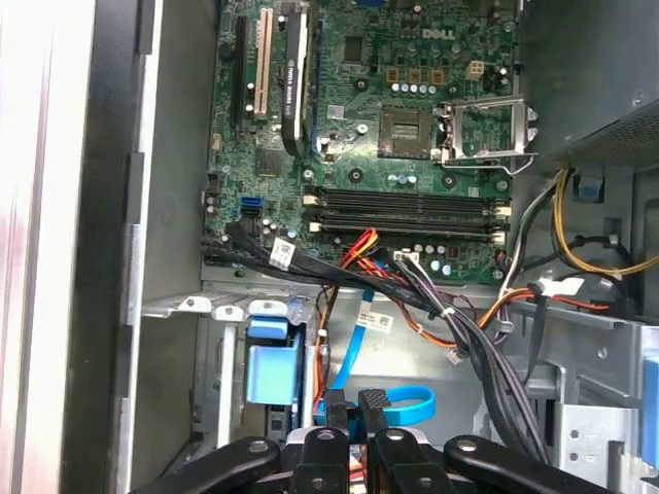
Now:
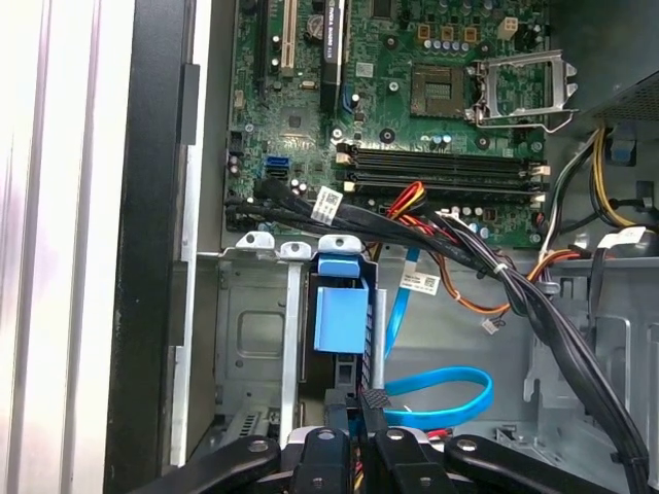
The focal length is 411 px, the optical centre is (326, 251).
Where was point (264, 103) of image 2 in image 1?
[240, 145]
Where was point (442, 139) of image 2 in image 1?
[407, 179]
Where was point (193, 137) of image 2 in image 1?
[137, 217]
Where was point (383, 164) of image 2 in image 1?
[350, 203]
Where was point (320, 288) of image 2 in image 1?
[253, 347]
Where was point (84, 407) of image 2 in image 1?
hidden
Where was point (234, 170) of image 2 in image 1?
[210, 210]
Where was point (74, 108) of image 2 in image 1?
[71, 148]
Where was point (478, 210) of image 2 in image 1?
[440, 248]
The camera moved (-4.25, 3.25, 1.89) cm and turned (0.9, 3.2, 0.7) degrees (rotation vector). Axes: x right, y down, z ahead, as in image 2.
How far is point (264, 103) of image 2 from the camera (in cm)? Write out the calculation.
Match in image 1: (240, 145)
Lens distortion: small
Without the rotation = (240, 145) rotated by (-0.9, -3.2, -0.7) degrees = (215, 152)
Disparity in x = 215 − 264 = -49 px
Pixels from centre = 215 − 326 = -111 px
Depth = (focal length × move right − pixels from centre × move ahead) / disparity = (411 × (-4.25) − (-111) × 1.89) / (-49) = (-1746.75 − (-209.79)) / (-49) = -1536.96 / (-49) = 31.4 cm
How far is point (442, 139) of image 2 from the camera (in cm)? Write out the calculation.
Match in image 1: (407, 179)
Lens distortion: small
Without the rotation = (407, 179) rotated by (-0.9, -3.2, -0.7) degrees = (382, 185)
Disparity in x = 382 − 442 = -60 px
Pixels from centre = 382 − 326 = 56 px
Depth = (focal length × move right − pixels from centre × move ahead) / disparity = (411 × (-4.25) − 56 × 1.89) / (-60) = (-1746.75 − 105.84) / (-60) = -1852.59 / (-60) = 30.9 cm
